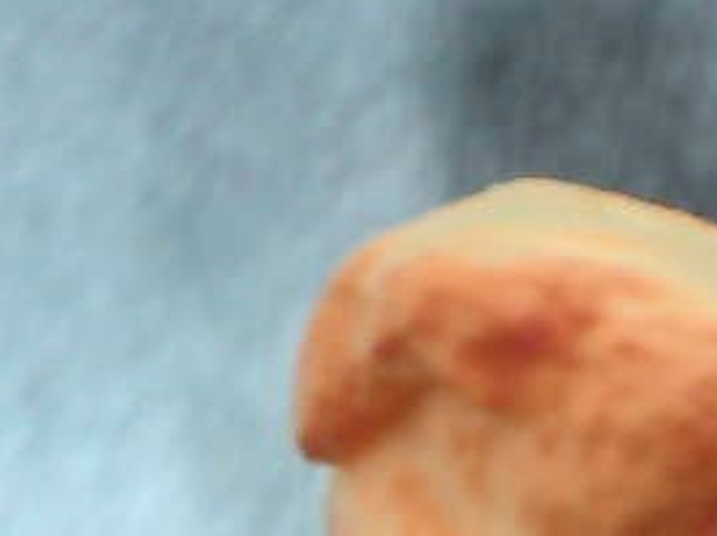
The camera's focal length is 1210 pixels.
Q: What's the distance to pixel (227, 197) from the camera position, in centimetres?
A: Roughly 13.2 cm from the viewpoint.
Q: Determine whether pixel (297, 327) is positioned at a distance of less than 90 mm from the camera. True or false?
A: false
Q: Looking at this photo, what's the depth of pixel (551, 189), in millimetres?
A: Estimated at 99 mm.
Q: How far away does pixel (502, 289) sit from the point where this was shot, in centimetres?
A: Pixel (502, 289) sits about 8.2 cm away.
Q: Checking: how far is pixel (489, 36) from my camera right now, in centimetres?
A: It's about 12.0 cm away.
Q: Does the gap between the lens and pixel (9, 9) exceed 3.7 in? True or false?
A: true
